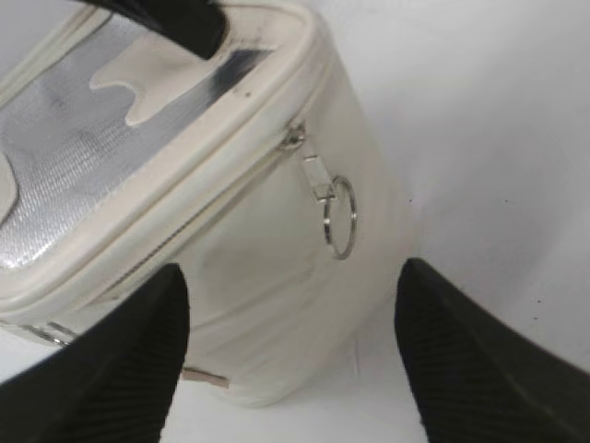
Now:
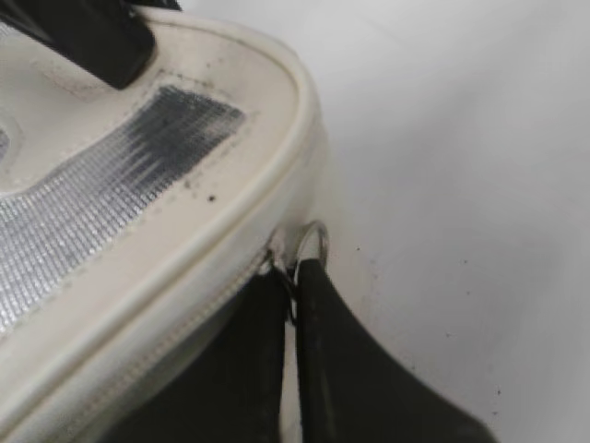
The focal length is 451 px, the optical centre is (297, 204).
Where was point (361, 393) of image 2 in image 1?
on the gripper
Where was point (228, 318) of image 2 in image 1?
on the gripper
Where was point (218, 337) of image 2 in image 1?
on the gripper
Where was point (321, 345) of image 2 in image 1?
on the gripper
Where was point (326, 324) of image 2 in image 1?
on the gripper
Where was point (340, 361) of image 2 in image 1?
on the gripper
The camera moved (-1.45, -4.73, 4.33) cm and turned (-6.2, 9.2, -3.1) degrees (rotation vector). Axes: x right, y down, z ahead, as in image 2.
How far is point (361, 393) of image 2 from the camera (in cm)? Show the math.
In image 1: it moves with the camera, so can't triangulate
Estimated depth: about 6.5 cm
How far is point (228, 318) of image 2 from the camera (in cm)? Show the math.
In image 1: it moves with the camera, so can't triangulate
Estimated depth: about 8.9 cm
